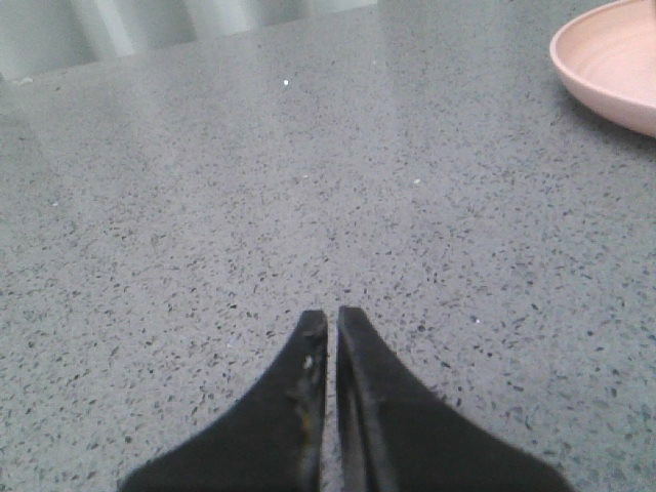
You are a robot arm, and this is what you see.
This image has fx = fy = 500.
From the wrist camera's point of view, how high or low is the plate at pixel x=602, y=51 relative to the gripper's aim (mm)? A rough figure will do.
up: 62 mm

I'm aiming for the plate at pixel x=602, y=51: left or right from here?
right

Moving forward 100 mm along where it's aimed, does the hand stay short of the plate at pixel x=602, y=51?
yes

